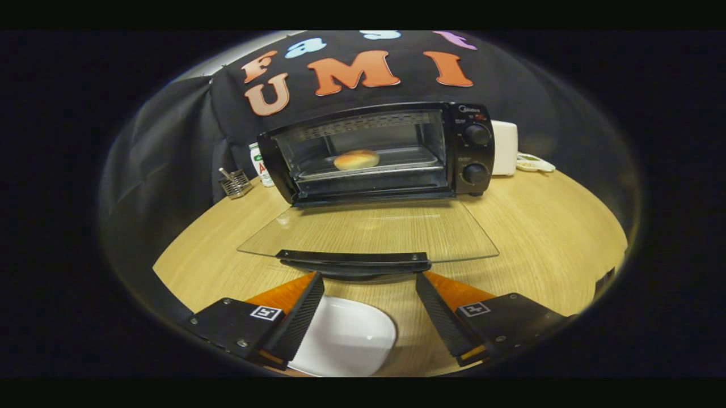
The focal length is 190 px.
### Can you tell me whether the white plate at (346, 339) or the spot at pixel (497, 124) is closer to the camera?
That's the white plate at (346, 339).

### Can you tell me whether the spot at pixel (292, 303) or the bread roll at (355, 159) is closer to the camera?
That's the spot at pixel (292, 303).

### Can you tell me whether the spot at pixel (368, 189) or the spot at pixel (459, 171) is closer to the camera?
That's the spot at pixel (459, 171).

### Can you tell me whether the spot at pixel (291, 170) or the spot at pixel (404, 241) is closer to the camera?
That's the spot at pixel (404, 241).

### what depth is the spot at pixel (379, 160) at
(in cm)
That's 32.1 cm.

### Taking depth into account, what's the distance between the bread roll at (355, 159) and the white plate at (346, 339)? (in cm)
I get 29.2 cm.

